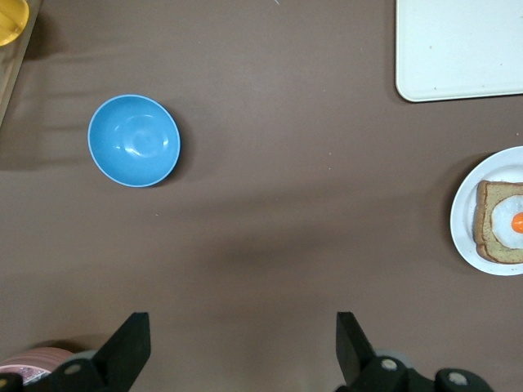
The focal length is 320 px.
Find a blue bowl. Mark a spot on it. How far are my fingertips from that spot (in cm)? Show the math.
Where the fingertips would meet: pixel (244, 319), depth ≈ 16.4 cm
Blue bowl: pixel (133, 136), depth ≈ 50.3 cm
Forward = object depth - fingertip depth = 50.3 - 16.4 = 33.9 cm
Right of the fingertips ≈ -19.8 cm
Down from the fingertips ≈ -16.2 cm
Distance = √(forward² + right² + down²) = √(33.9² + (-19.8)² + (-16.2)²) = 42.5 cm
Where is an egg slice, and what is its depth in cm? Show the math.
Location: (507, 214)
Edge pixels: (507, 198), (507, 247)
Size in the image = 247 - 198 = 49 px
Actual size ≈ 8.3 cm
Distance from the camera = focal length · actual size / size in the image = 320 · 8.3 / 49 = 54.2 cm
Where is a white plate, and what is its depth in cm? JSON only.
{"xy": [502, 167], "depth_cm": 51.0}
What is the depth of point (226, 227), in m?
0.544
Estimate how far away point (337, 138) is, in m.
0.518
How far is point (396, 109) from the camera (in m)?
0.510
